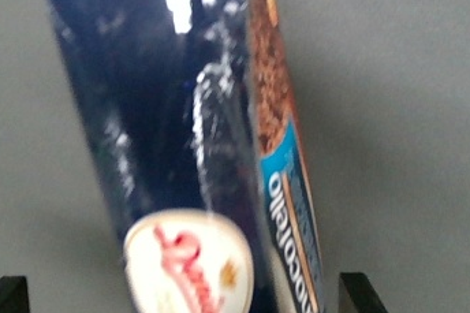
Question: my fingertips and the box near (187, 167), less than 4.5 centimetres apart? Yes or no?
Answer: no

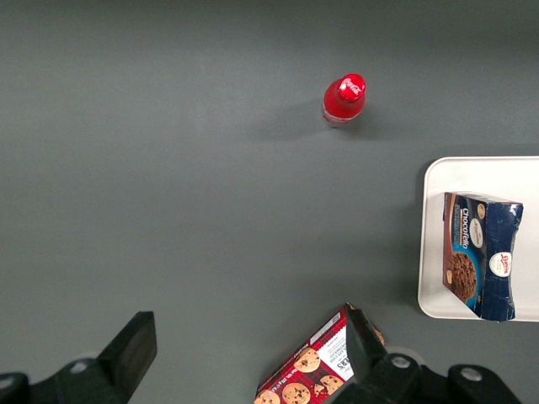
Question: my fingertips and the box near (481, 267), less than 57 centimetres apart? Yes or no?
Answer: yes

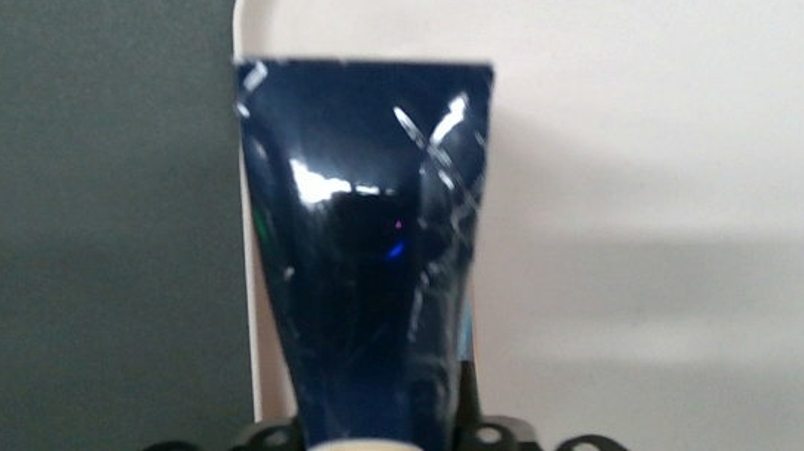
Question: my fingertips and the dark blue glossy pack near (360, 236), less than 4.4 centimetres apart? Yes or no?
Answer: no

